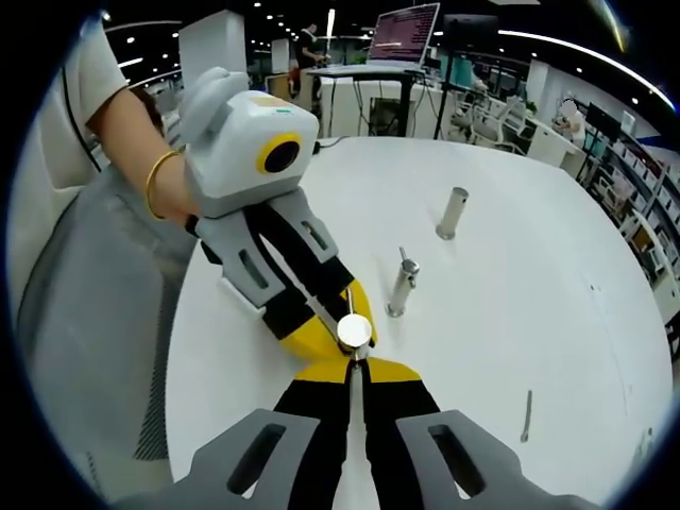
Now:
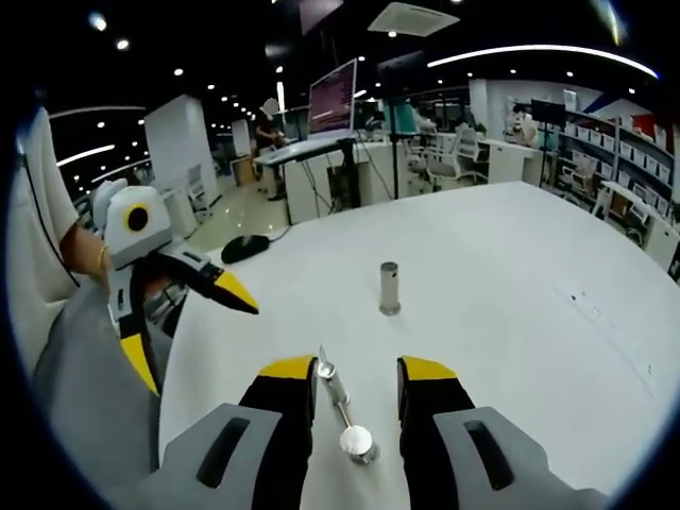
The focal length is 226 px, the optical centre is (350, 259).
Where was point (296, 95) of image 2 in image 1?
[347, 24]
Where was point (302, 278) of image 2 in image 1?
[357, 187]
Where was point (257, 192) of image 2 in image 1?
hidden
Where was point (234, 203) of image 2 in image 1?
hidden
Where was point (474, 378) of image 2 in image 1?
[511, 319]
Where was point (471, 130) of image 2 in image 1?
[522, 105]
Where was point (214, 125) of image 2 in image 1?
[253, 42]
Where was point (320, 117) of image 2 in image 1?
[385, 46]
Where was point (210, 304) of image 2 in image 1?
hidden
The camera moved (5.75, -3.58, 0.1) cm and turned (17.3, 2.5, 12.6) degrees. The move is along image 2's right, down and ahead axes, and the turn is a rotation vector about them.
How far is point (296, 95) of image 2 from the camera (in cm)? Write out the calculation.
Same point in image 1: (347, 24)
Lens distortion: too large to triangulate
Estimated depth ≈ 417.0 cm
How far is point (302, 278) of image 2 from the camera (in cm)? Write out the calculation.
Same point in image 1: (357, 187)
Lens distortion: small
Corrected for the turn = (357, 187) rotated by (-17.3, -2.5, -12.6) degrees = (339, 258)
Parallax in x = 339 - 302 = 37 px
Pixels from centre = 339 - 350 = -11 px
Depth = (focal length · move right - pixels from centre · move ahead) / parallax = (226 · 5.75 - (-11) · 0.1) / 37 = (1299.5 - (-1.1)) / 37 = 1300.6 / 37 = 35.2 cm
